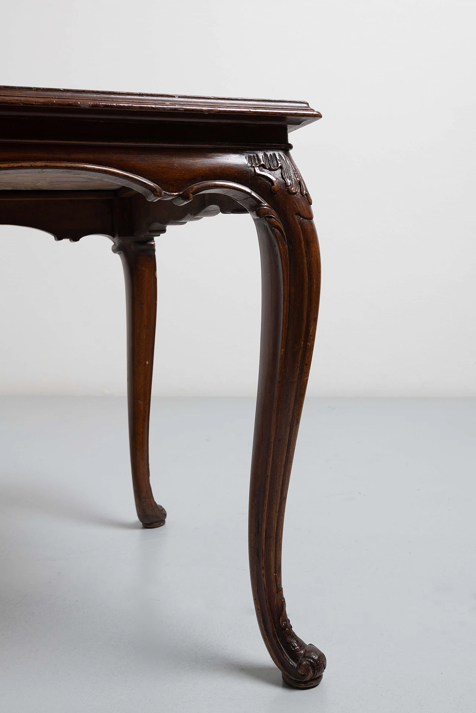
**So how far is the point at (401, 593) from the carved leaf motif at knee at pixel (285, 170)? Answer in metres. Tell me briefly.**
It's about 0.79 metres.

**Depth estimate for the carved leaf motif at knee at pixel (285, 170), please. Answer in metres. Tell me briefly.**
About 1.41 metres.

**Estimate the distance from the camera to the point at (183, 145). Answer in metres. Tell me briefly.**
Roughly 1.37 metres.

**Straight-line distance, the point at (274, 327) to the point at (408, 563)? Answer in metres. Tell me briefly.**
Roughly 0.69 metres.

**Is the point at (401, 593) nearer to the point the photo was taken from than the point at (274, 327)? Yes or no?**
No

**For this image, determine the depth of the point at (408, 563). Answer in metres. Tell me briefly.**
1.93 metres.

